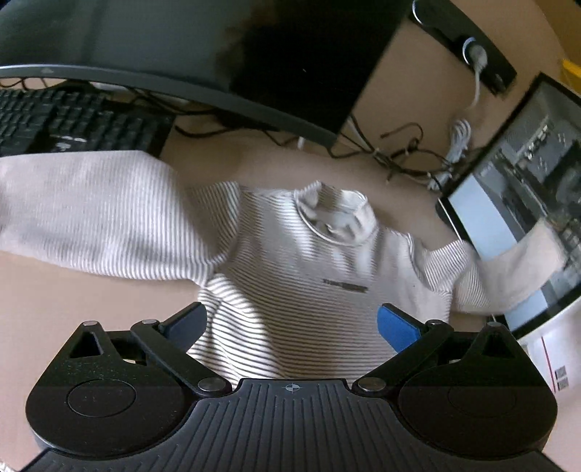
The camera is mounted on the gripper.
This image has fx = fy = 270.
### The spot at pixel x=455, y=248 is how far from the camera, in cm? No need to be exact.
From the viewpoint of this photo, the spot at pixel x=455, y=248 is 35 cm away.

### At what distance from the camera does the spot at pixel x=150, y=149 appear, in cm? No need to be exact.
The spot at pixel x=150, y=149 sits 23 cm from the camera.

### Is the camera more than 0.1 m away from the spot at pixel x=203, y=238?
Yes

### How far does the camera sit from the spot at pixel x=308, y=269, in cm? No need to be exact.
The depth of the spot at pixel x=308, y=269 is 27 cm.

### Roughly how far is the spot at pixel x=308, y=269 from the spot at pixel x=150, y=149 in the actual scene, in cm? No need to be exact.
The Euclidean distance from the spot at pixel x=308, y=269 to the spot at pixel x=150, y=149 measures 20 cm.

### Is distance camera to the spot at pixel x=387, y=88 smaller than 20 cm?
No

